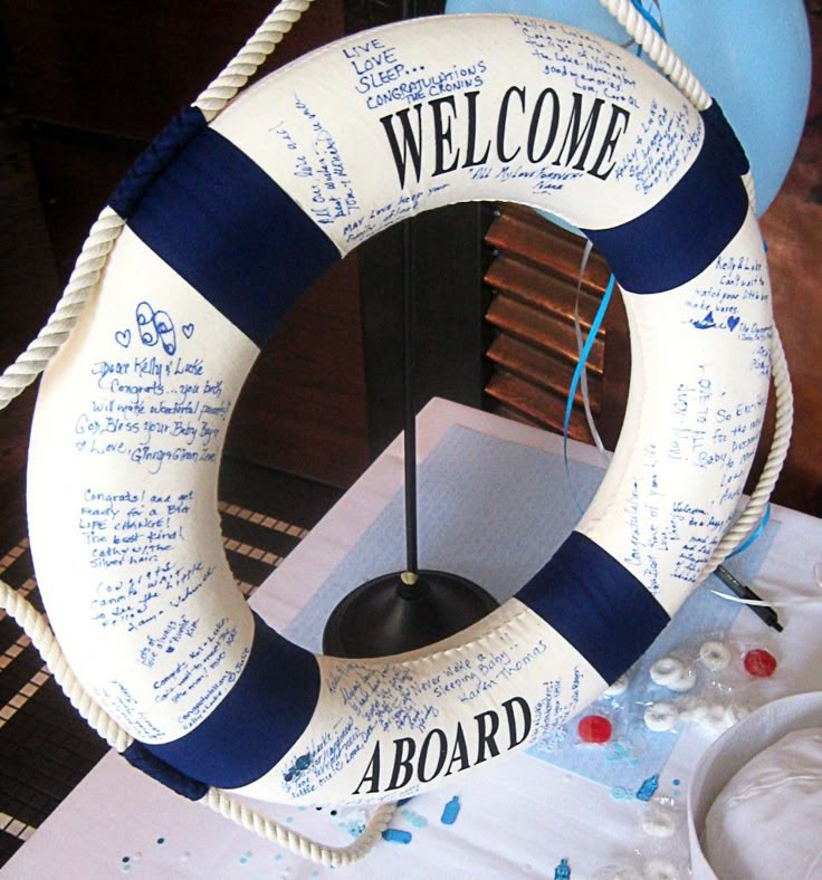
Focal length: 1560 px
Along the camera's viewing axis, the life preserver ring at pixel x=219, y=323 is 29.8 in out.
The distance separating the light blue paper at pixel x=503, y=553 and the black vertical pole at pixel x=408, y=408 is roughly 5.6 in.
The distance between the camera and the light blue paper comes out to 41.6 in.
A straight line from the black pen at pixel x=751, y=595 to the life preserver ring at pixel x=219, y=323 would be 16.6 in long.
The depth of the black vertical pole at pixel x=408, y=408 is 38.3 in.
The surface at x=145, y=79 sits 59.7 in from the camera.
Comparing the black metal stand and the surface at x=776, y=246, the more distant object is the surface at x=776, y=246.
